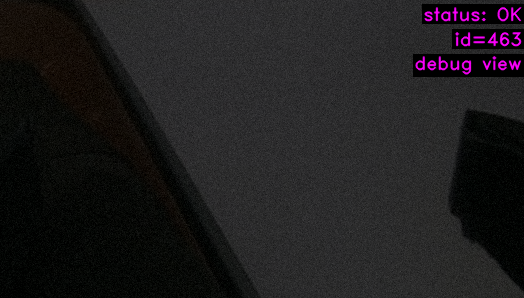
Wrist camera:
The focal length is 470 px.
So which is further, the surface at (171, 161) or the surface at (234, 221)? the surface at (234, 221)
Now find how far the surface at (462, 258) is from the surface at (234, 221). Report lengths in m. about 0.125 meters
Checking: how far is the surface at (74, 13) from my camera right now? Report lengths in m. about 0.219 meters
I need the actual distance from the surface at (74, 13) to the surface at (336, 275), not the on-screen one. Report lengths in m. about 0.186 meters
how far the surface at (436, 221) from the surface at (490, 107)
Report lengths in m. about 0.153 meters
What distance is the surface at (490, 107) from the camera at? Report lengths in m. about 0.398 meters
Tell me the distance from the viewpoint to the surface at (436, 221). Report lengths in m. about 0.292 meters
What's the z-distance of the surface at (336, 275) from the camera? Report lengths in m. about 0.249 meters
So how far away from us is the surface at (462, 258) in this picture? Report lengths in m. about 0.275 meters
